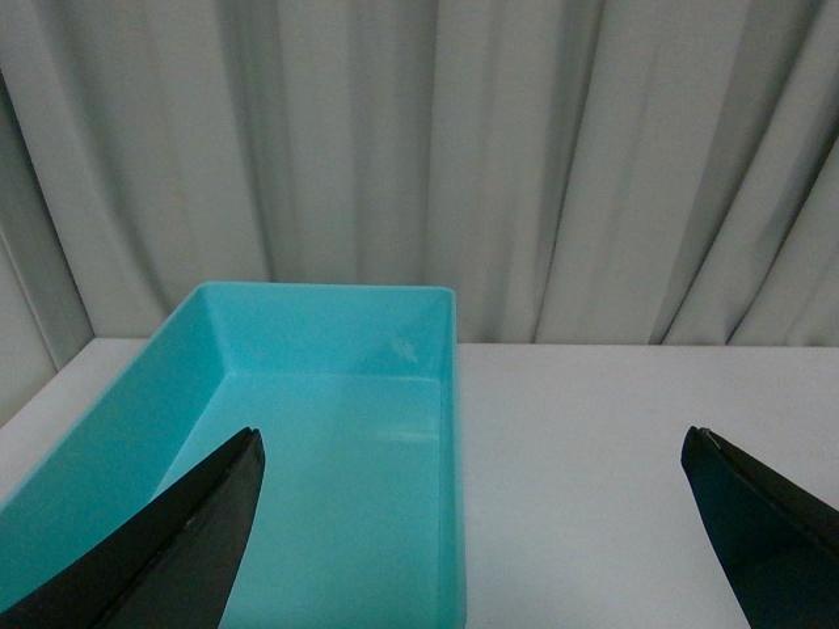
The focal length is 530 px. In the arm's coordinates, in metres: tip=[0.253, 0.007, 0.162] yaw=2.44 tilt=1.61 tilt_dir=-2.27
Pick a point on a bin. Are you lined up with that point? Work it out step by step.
Bin: pixel (452, 395)
Going straight down, the gripper lands: below the picture
Error right in the picture ≈ 0.018 m
Error up in the picture ≈ 0.211 m
Picture right, in the arm's axes = (cos(yaw), sin(yaw)) = (cos(2.44), sin(2.44)) = (-0.764, 0.645)
Picture up, in the arm's axes = (-sin(yaw), cos(yaw)) = (-0.645, -0.764)
Move = error right × picture right + error up × picture up = 0.018 × (-0.764, 0.645) + 0.211 × (-0.645, -0.764) = (-0.150, -0.150) m
Goal = tip + move = (0.253, 0.007) + (-0.150, -0.150) = (0.103, -0.143) m
Distance to move = √((-0.150)² + (-0.150)²) = 0.212 m
Lined up (within 0.02 m)? 0.212 ≥ 0.02, so no
